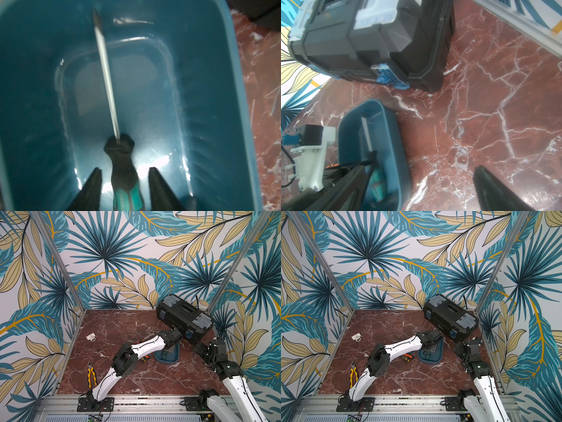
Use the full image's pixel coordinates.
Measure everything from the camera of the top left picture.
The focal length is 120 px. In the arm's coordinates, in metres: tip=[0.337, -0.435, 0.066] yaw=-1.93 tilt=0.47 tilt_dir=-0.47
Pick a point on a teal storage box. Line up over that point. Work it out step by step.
Teal storage box: at (29, 91)
Where the gripper would land: (123, 160)
Gap right in the picture ≈ -0.081 m
Gap up in the picture ≈ 0.062 m
Picture right, in the arm's axes = (cos(yaw), sin(yaw)) = (cos(-1.93), sin(-1.93)) = (-0.352, -0.936)
Picture up, in the arm's axes = (-sin(yaw), cos(yaw)) = (0.936, -0.352)
Move = gap right × picture right + gap up × picture up = -0.081 × (-0.352, -0.936) + 0.062 × (0.936, -0.352) = (0.087, 0.054) m
Target = tip + move = (0.337, -0.435) + (0.087, 0.054) = (0.424, -0.381) m
Distance to move = √(0.087² + 0.054²) = 0.102 m
Already lined up (within 0.02 m)? 0.102 ≥ 0.02, so no
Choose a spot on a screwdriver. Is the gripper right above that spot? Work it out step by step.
Screwdriver: at (108, 87)
Where the gripper would land: (123, 160)
Gap right in the picture ≈ -0.016 m
Gap up in the picture ≈ 0.069 m
Picture right, in the arm's axes = (cos(yaw), sin(yaw)) = (cos(-1.93), sin(-1.93)) = (-0.352, -0.936)
Picture up, in the arm's axes = (-sin(yaw), cos(yaw)) = (0.936, -0.352)
Move = gap right × picture right + gap up × picture up = -0.016 × (-0.352, -0.936) + 0.069 × (0.936, -0.352) = (0.070, -0.009) m
Target = tip + move = (0.337, -0.435) + (0.070, -0.009) = (0.407, -0.444) m
Distance to move = √(0.070² + (-0.009)²) = 0.071 m
Lined up (within 0.02 m)? 0.071 ≥ 0.02, so no
